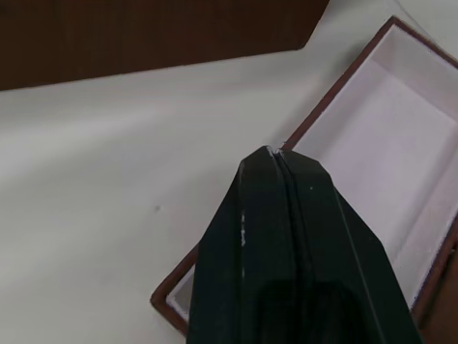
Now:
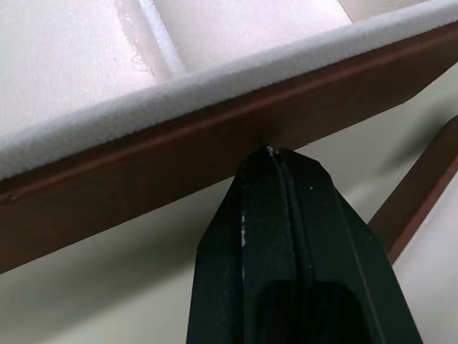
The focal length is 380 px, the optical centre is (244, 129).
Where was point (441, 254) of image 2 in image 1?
[360, 138]
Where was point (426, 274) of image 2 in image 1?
[350, 151]
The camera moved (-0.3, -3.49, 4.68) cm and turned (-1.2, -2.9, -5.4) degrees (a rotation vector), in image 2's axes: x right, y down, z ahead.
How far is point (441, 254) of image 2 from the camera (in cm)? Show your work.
Match in image 1: (360, 138)
Lens distortion: small
Corrected for the turn = (360, 138) rotated by (1.2, 2.9, 5.4) degrees = (380, 142)
Disparity in y = 142 - 254 = -112 px
Pixels from centre = 142 - 129 = 13 px
Depth = (focal length * move down - pixels from centre * move ahead) / disparity = (380 * (-3.49) - 13 * 4.68) / (-112) = (-1326.2 - 60.84) / (-112) = -1387.04 / (-112) = 12.4 cm
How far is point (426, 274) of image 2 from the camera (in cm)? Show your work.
Match in image 1: (350, 151)
Lens distortion: small
Corrected for the turn = (350, 151) rotated by (1.2, 2.9, 5.4) degrees = (369, 154)
Disparity in y = 154 - 274 = -120 px
Pixels from centre = 154 - 129 = 25 px
Depth = (focal length * move down - pixels from centre * move ahead) / disparity = (380 * (-3.49) - 25 * 4.68) / (-120) = (-1326.2 - 117) / (-120) = -1443.2 / (-120) = 12.0 cm
